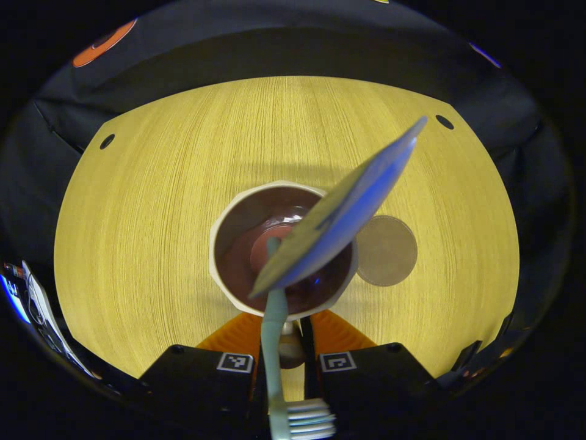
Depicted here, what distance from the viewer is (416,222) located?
0.880 ft

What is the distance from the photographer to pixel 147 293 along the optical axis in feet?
0.746

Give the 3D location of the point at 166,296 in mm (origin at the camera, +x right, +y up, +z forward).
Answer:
(-189, -129, 228)

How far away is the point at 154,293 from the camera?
0.749ft

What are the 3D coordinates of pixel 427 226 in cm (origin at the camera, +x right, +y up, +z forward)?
(22.2, -1.1, 26.7)

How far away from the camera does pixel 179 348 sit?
0.064 meters

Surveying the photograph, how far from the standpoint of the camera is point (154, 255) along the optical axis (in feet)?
0.794

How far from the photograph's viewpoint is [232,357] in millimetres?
64

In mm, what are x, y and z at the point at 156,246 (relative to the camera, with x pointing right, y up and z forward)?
(-210, -46, 246)

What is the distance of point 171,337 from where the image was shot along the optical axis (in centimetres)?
20.9

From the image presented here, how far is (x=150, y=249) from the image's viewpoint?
0.803 ft

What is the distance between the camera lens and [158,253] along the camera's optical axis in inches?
9.57
